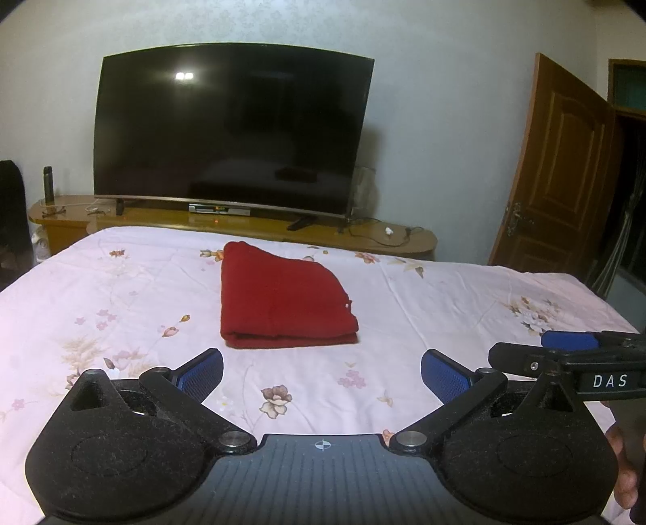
From where this photo was taken, how far away is the pink floral bedsheet at pixel (444, 307)? (Unit: centimetres) Digits only.
58.6
Which has more distance from the camera: the wooden door at pixel (553, 169) or the large dark TV at pixel (230, 129)?
wooden door
how far away is the spot at pixel (338, 145) from the camera in this shot
(Unit: centimetres) Digits only.
109.0
The spot at pixel (357, 139) is it farther from camera than the spot at pixel (91, 302)? True or false?
True.
Distance, the wooden door at pixel (553, 169) to the wooden cabinet at pixel (250, 226)? (Unit: centimetres) Digits only.
167.6
please estimate depth for the wooden cabinet at pixel (250, 226)
(Unit: centimetres) Digits only.
112.7
